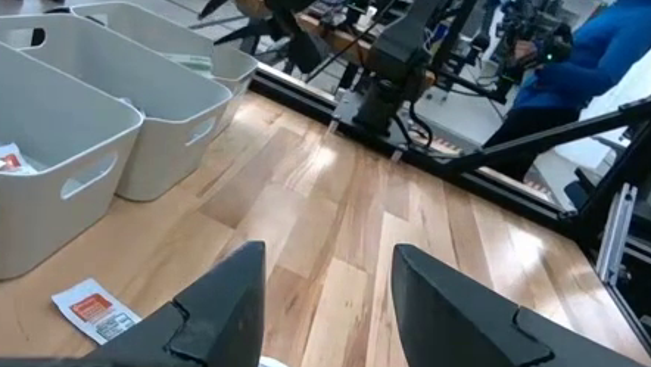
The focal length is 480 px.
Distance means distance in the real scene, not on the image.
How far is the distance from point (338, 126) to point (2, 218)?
1.858 feet

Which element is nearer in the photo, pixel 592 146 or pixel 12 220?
pixel 12 220

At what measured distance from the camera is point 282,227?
17.62 inches

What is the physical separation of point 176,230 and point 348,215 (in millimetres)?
208

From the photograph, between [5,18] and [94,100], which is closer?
[94,100]

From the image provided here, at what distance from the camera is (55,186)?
0.26 meters

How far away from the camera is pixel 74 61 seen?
483 mm

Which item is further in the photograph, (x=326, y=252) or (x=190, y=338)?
(x=326, y=252)

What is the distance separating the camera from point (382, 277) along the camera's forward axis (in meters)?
0.45

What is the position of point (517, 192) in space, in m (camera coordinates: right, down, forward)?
(0.313, 0.015, 0.807)

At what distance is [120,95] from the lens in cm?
49.5

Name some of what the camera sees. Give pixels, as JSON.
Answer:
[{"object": "person", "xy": [591, 40]}]

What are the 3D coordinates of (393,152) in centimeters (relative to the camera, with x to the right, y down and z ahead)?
(10.5, -4.8, 75.9)

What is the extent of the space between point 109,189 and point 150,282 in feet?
0.25

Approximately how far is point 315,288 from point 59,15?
36.2 cm

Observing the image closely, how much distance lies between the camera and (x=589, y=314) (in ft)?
1.84

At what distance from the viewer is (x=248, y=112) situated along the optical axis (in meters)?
0.68

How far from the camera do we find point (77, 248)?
12.25 inches
